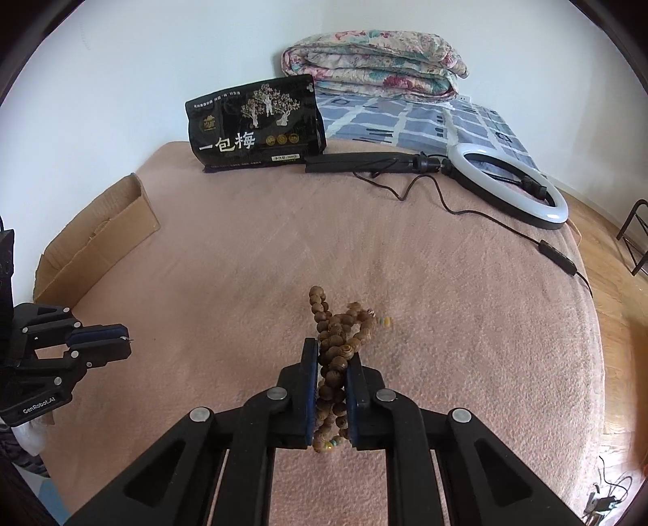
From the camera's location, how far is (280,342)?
0.193m

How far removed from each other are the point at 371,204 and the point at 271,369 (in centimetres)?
22.3

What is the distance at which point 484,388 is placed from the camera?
6.03 inches

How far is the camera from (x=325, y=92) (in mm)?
825

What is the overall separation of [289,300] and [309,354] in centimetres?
11.7

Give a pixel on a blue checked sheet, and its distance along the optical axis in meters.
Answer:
(405, 117), 0.596 meters

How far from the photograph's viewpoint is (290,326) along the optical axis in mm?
202

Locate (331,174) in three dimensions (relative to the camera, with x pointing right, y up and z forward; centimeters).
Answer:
(0.7, 15.8, 34.8)

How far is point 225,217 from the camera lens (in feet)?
0.994

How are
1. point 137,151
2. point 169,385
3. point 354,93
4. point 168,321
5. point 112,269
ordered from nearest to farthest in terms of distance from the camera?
point 169,385 → point 168,321 → point 112,269 → point 137,151 → point 354,93

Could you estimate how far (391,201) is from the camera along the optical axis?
0.300 meters

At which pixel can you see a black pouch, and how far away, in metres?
(257,121), 0.331 metres

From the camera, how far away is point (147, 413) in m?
0.153

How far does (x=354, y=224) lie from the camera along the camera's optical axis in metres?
0.275

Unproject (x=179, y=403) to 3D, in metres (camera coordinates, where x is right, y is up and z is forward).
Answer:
(-0.121, -0.101, 0.161)

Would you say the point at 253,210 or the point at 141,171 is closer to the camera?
the point at 253,210

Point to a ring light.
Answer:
(510, 186)

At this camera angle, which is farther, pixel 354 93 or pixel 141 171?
pixel 354 93

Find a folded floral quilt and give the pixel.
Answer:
(373, 65)

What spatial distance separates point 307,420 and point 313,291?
9.1 cm

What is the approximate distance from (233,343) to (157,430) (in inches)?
4.28

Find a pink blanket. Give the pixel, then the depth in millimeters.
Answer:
[446, 324], 192 millimeters
